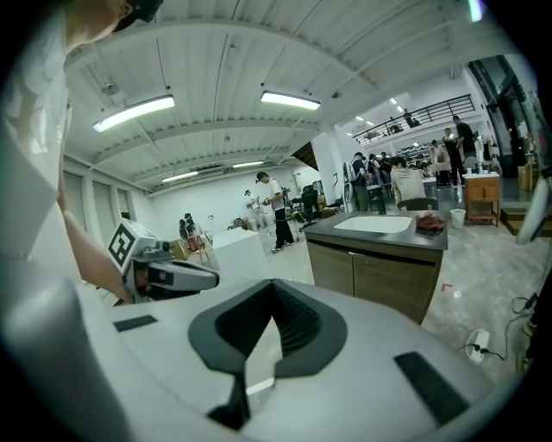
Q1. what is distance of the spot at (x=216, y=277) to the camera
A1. 167 mm

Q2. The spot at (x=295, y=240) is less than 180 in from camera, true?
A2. yes

